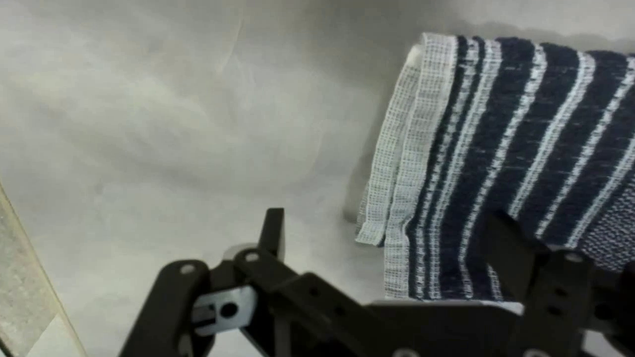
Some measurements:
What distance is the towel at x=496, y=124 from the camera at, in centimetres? 16.7 centimetres.
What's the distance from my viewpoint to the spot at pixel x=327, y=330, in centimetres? 7.9 centimetres.
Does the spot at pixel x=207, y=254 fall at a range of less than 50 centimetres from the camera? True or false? True.
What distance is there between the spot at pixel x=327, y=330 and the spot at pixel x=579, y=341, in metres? 0.051 metres.
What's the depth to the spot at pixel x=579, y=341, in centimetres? 7.3 centimetres.
